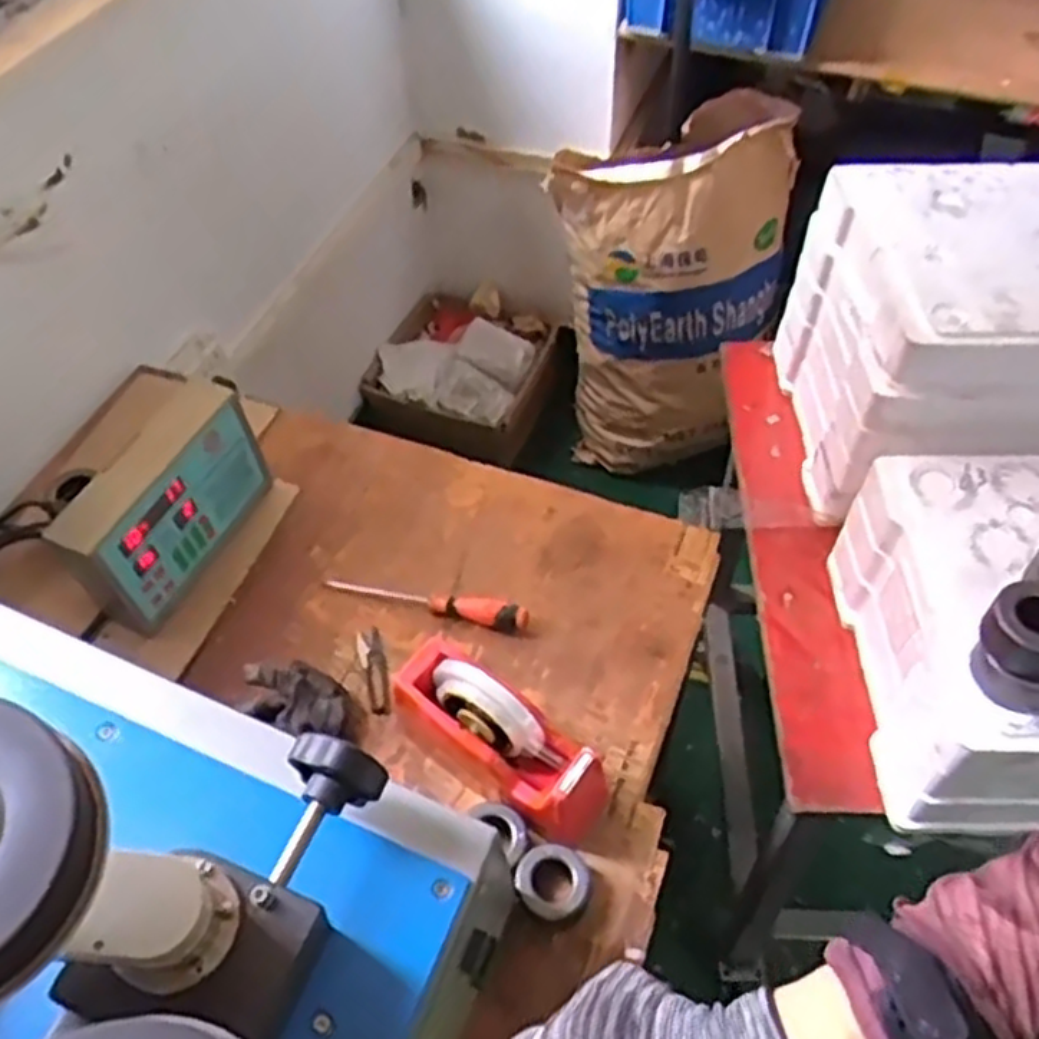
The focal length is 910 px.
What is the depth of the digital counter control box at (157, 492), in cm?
95.6
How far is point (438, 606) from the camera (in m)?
0.944
